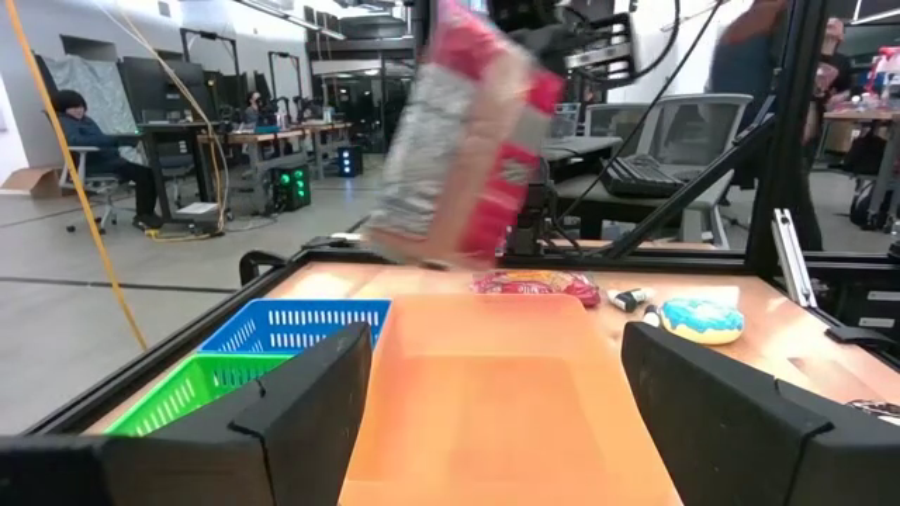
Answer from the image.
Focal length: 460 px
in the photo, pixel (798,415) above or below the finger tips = below
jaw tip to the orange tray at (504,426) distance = 11.6 inches
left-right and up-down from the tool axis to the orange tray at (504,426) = right: 1.2 inches, then down: 8.0 inches
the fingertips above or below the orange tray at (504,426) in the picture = above
